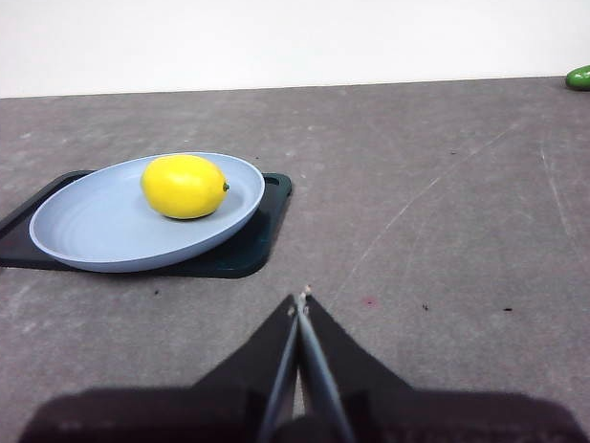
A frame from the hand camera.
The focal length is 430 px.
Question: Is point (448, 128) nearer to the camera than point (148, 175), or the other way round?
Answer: Pretty sure it's point (148, 175).

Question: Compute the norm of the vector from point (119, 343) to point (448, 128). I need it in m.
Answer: Somewhere around 0.456 m.

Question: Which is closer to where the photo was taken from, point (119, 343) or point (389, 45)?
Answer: Point (119, 343) is closer.

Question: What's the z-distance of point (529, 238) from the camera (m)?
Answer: Around 0.349 m.

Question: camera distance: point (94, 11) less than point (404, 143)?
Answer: no

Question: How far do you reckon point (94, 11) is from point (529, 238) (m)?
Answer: Roughly 0.752 m.

